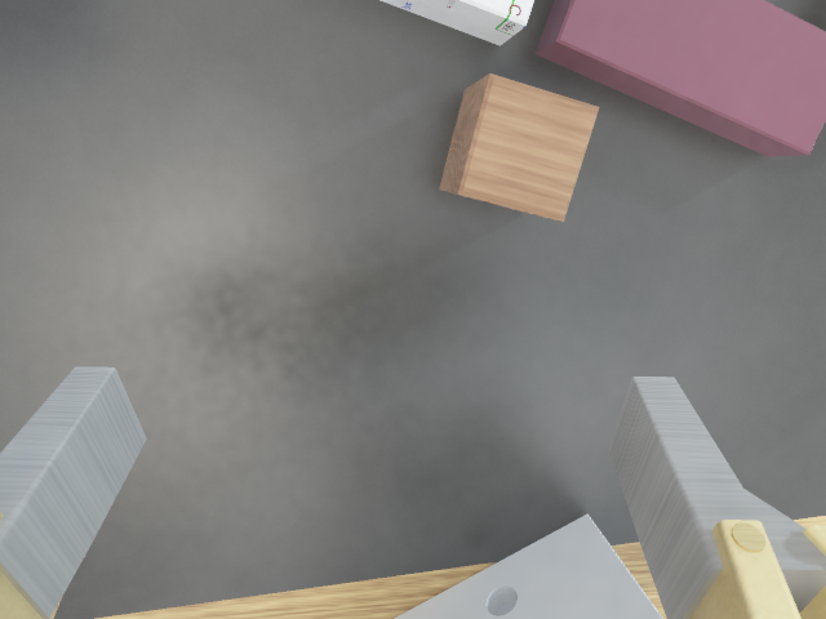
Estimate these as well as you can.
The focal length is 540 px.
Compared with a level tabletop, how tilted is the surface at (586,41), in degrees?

roughly 0 degrees

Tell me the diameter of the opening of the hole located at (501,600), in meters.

roughly 0.013 meters

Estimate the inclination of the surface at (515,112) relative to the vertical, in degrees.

roughly 90 degrees

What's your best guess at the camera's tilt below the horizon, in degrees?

roughly 74 degrees

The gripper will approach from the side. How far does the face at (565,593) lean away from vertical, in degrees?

roughly 0 degrees

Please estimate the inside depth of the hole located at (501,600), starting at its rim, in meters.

roughly 0.009 meters

